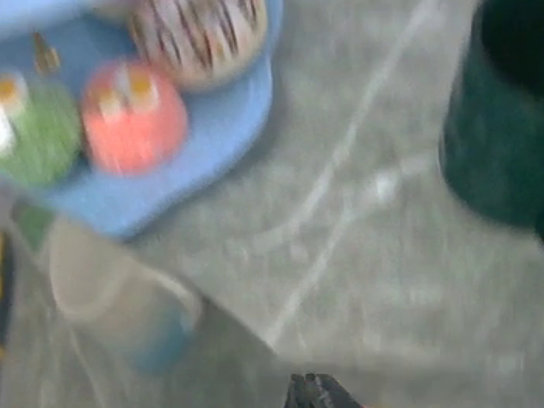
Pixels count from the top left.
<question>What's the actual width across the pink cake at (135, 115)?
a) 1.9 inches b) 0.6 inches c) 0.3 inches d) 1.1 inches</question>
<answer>a</answer>
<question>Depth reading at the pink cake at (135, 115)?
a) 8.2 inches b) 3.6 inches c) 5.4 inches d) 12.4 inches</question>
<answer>d</answer>
